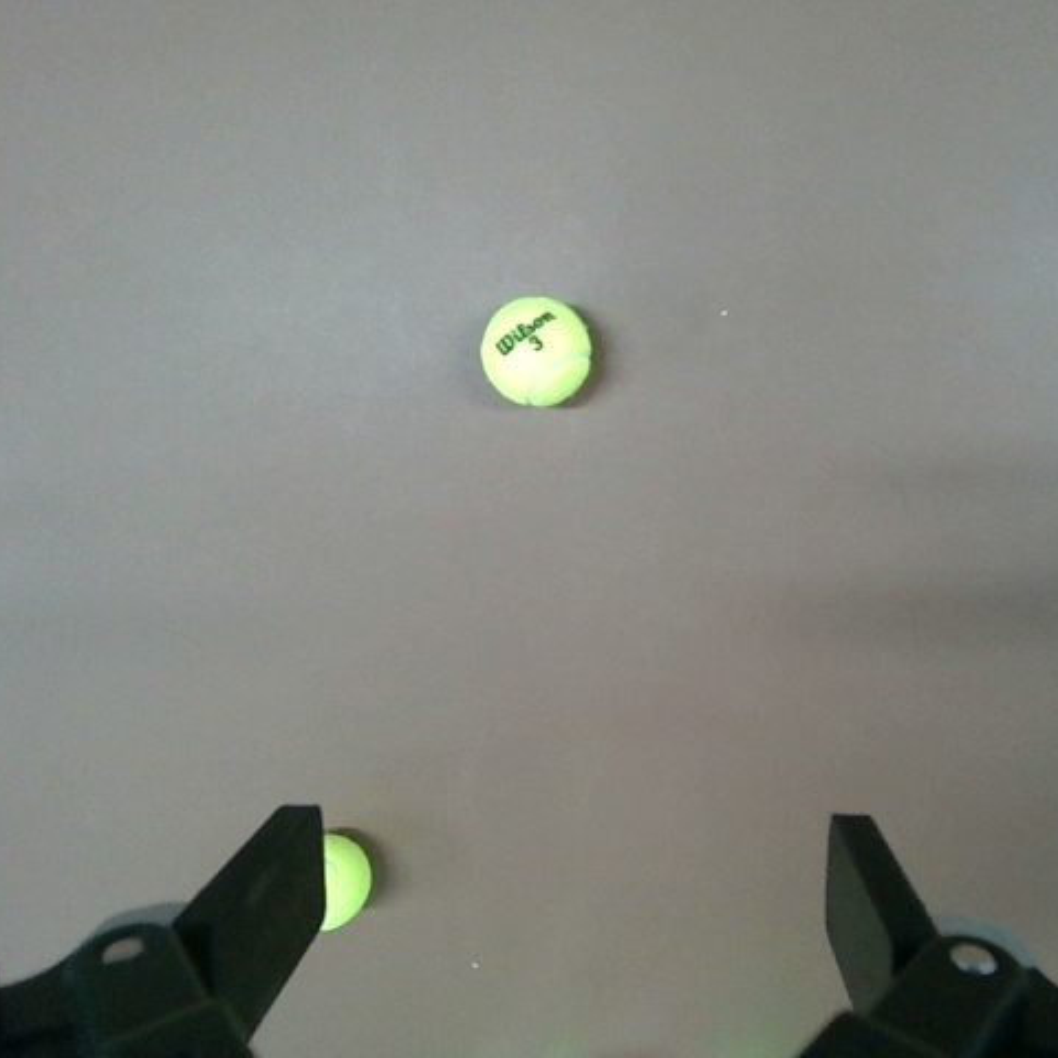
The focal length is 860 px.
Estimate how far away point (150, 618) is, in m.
0.636
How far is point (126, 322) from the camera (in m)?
0.595
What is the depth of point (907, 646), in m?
0.593
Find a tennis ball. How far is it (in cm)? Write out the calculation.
Position in the image: (538, 351)
Endpoints: (481, 351), (591, 351)
Span in the image = 591 − 481 = 110 px
Real span ≈ 6.8 cm
Distance from the camera = focal length × real span ÷ span in the image = 860 × 6.8 ÷ 110 = 53.2 cm
